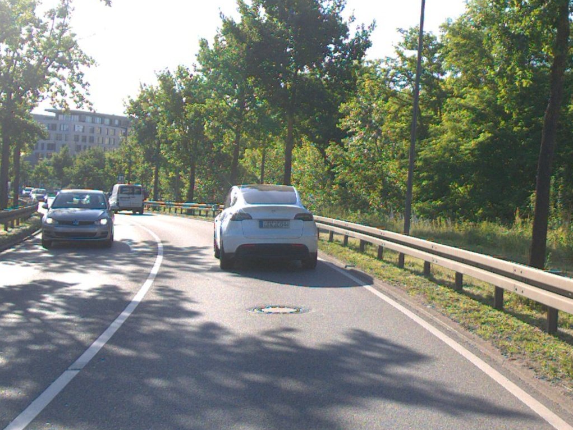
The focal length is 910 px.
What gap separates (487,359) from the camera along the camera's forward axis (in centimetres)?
835

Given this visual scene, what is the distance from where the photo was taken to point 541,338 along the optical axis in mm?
9111

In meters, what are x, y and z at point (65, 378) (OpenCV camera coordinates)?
(-1.80, 1.27, 7.55)

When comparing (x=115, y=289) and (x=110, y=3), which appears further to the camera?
(x=110, y=3)

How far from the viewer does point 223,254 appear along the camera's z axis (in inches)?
794

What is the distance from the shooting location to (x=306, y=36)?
33466 mm

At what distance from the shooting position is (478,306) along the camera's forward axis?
11490 millimetres

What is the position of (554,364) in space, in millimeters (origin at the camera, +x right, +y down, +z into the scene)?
(2288, 1216, 7661)

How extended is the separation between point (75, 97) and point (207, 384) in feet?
101

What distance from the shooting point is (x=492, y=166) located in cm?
4149

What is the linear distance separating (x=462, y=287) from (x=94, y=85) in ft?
79.5

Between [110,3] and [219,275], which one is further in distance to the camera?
[110,3]

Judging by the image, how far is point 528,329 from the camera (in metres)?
9.62

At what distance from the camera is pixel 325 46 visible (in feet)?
112

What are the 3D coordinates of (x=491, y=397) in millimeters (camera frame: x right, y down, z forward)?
(1532, 1305, 6751)

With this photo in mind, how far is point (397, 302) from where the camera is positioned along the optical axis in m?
12.7

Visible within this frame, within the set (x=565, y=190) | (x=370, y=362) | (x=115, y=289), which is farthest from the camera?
(x=565, y=190)

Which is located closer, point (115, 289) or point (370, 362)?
point (370, 362)

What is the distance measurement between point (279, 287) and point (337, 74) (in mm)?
21703

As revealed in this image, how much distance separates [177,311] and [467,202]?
1232 inches

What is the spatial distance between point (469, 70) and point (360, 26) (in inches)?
458

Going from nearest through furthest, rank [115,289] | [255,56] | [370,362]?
[370,362] → [115,289] → [255,56]

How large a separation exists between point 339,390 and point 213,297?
6.29 m
